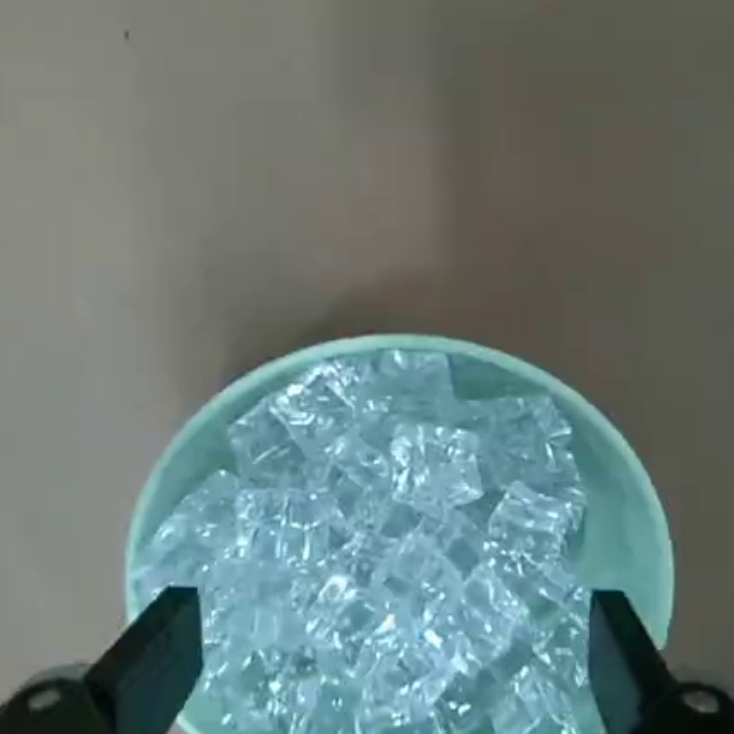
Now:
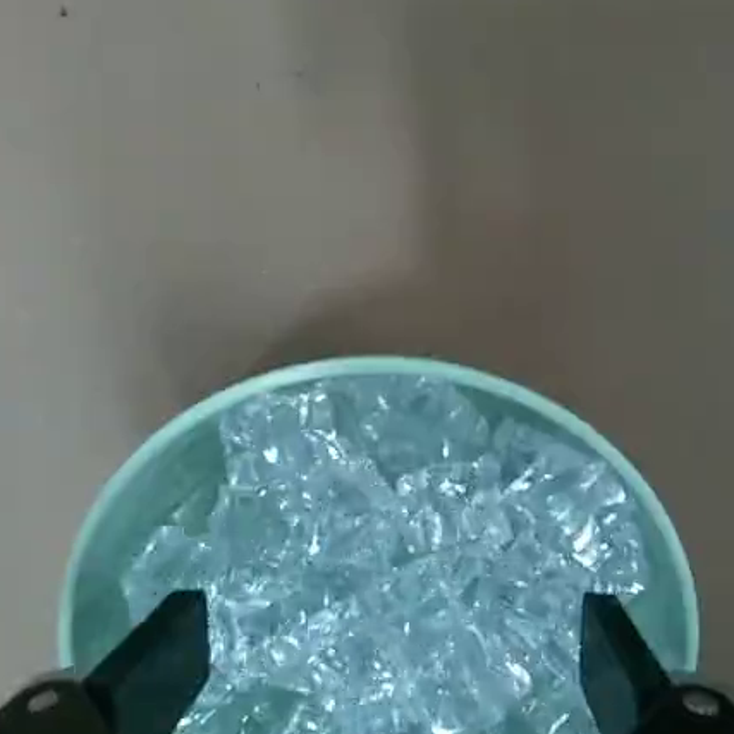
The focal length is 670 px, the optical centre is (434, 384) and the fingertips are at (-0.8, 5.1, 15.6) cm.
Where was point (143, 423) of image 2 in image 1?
[192, 401]
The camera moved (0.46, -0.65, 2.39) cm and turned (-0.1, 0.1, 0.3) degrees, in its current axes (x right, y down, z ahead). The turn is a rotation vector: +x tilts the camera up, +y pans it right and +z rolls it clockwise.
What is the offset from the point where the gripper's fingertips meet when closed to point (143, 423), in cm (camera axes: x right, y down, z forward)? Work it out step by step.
Same point in image 1: (192, 401)
Lens distortion: small
Corrected for the turn = (192, 401) rotated by (0.1, -0.1, -0.3) degrees = (191, 401)
Parallax in x = 191 − 143 = 48 px
Pixels from centre = 191 − 434 = -243 px
Depth = (focal length × move right − pixels from centre × move ahead) ÷ parallax = (670 × 0.46 − (-243) × 2.39) ÷ 48 = (308.2 − (-580.77)) ÷ 48 = 888.97 ÷ 48 = 18.5 cm
Right of the camera = (x − centre x) × depth ÷ focal length = (143 − 434) × 18.5 ÷ 670 = -8.0 cm
Down from the camera = (y − centre y) × depth ÷ focal length = (423 − 384) × 18.5 ÷ 670 = 1.1 cm
From the fingertips = (right, down, depth) − fingertips = (-8.0, 1.1, 18.5) − (-0.8, 5.1, 15.6) = (-7.2, -4.0, 2.9) cm
Would the fingertips close on that exact spot? no
